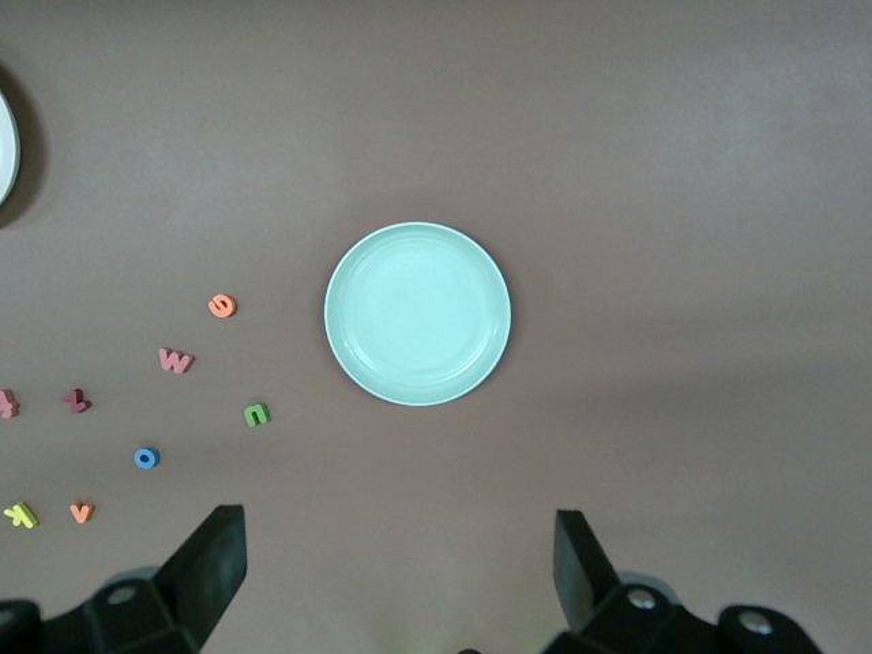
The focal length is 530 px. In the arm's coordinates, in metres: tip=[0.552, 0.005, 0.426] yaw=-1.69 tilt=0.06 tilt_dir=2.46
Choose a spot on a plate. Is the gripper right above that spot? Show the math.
Plate: at (416, 305)
Where the gripper would land: (438, 318)
Gap right in the picture: about -0.025 m
Gap up in the picture: about 0.014 m
Picture right, in the arm's axes = (cos(yaw), sin(yaw)) = (cos(-1.69), sin(-1.69)) = (-0.119, -0.993)
Picture up, in the arm's axes = (-sin(yaw), cos(yaw)) = (0.993, -0.119)
Move = gap right * picture right + gap up * picture up = -0.025 * (-0.119, -0.993) + 0.014 * (0.993, -0.119) = (0.017, 0.023) m
Target = tip + move = (0.552, 0.005) + (0.017, 0.023) = (0.569, 0.028) m
Distance to move = sqrt(0.017^2 + 0.023^2) = 0.029 m
Lined up (within 0.02 m)? 0.029 >= 0.02, so no
